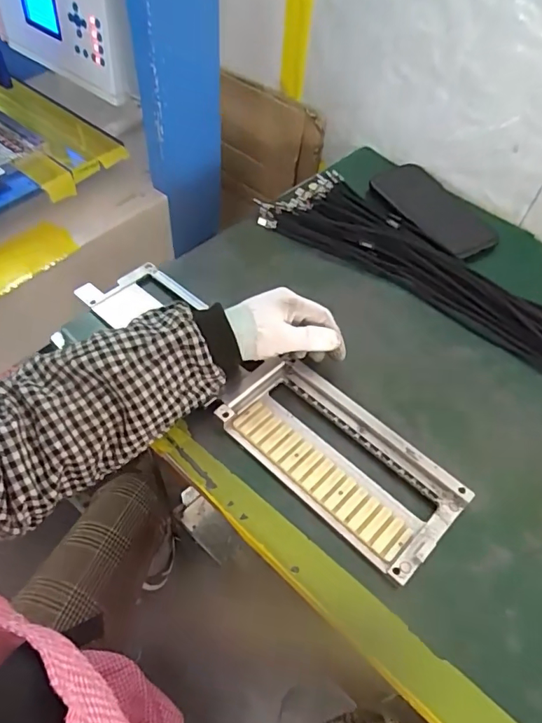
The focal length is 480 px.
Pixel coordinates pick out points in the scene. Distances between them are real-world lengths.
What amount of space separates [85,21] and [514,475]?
0.691 m

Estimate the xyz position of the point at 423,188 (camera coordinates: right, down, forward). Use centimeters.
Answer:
(18.4, -20.7, 62.2)

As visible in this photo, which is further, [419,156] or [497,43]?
[419,156]

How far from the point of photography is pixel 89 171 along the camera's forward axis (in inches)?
25.44

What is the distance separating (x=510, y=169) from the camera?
0.572 m

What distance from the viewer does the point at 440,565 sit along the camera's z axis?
1.155ft

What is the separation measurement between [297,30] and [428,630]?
0.744 metres

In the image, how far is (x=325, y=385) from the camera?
0.427 m

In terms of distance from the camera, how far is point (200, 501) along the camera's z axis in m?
0.775

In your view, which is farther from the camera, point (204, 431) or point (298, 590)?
point (204, 431)

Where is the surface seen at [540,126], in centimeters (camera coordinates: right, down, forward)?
(27.2, -23.5, 53.3)

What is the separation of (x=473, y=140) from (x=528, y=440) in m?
0.354

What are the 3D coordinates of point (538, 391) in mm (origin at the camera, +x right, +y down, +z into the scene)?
(248, 31, 461)

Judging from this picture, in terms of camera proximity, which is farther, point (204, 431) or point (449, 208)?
point (449, 208)

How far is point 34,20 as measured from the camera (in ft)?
2.163

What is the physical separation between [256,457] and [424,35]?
0.494 meters

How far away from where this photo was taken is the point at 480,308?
504mm

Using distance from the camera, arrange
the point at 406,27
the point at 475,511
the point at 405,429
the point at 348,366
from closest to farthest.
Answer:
the point at 475,511 < the point at 405,429 < the point at 348,366 < the point at 406,27

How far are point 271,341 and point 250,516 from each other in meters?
0.146

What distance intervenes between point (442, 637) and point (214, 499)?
0.192 metres

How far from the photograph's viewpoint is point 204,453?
0.392 m

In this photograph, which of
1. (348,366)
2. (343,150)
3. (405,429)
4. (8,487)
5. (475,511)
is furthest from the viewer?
(343,150)

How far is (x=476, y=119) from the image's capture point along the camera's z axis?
0.571 metres
